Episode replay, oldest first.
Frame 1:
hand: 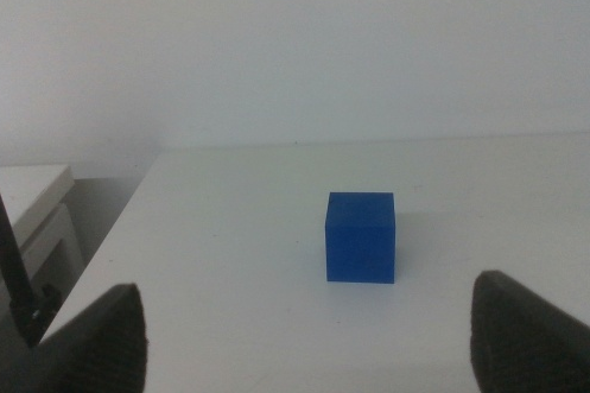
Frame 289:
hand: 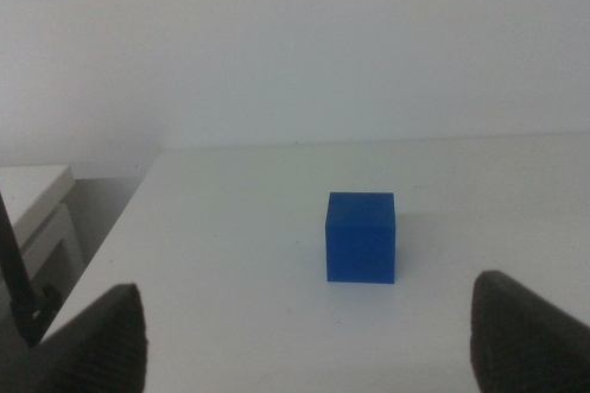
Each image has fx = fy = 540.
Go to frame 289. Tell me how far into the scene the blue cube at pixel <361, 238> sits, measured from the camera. Depth: 390 millimetres.
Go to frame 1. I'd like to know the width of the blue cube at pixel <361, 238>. That'd be about 50 millimetres.
